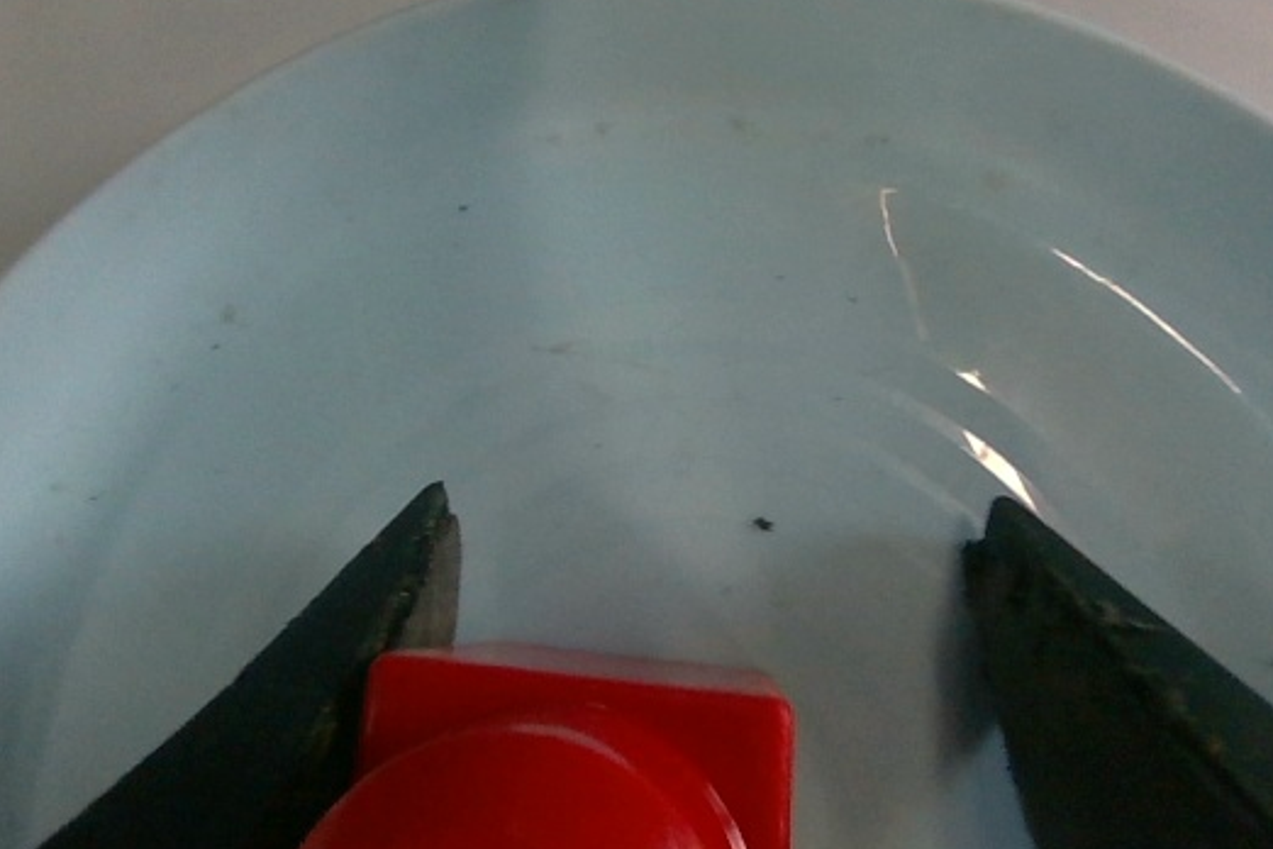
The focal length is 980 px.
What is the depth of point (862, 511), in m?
0.10
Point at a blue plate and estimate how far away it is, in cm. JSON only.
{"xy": [627, 179], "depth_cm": 11.8}
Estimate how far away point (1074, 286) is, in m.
0.11
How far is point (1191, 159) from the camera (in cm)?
10.1
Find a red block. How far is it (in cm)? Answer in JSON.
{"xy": [557, 764], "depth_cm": 5.8}
